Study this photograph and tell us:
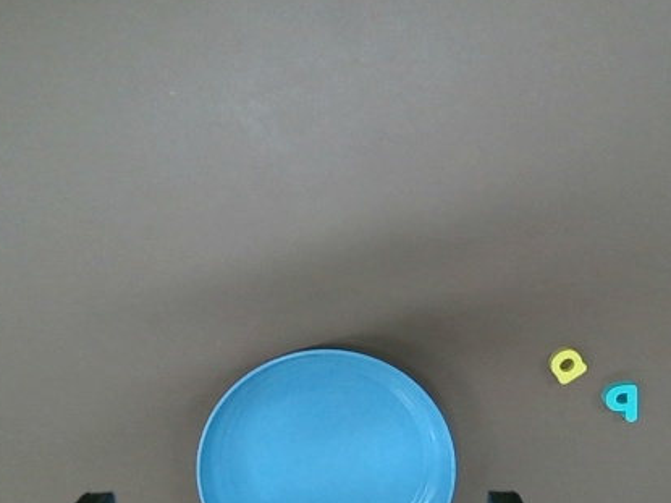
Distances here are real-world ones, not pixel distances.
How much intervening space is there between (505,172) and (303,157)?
150 mm

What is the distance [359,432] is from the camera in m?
0.487

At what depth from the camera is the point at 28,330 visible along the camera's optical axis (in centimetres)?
48.1

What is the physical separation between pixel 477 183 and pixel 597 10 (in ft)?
0.487

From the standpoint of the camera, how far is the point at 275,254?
0.474m

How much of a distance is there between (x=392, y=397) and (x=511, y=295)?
0.121 metres

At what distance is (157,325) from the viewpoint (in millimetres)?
482

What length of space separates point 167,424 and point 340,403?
138 millimetres

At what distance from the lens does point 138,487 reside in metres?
0.500

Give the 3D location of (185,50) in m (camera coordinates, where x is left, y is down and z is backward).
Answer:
(0.107, -0.143, -0.452)

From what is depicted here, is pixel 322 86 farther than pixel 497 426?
No

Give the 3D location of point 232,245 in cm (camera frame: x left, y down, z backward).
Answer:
(7.8, -0.5, -47.3)

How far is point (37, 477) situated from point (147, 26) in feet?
1.184

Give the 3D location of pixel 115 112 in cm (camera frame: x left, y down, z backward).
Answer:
(16.0, -10.1, -45.8)

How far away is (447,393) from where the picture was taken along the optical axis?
0.490 meters

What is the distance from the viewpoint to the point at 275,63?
0.454 metres

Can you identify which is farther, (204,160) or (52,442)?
(52,442)

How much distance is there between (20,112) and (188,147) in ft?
0.407

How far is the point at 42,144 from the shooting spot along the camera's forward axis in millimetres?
461

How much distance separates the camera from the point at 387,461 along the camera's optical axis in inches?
19.27

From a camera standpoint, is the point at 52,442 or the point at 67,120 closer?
the point at 67,120
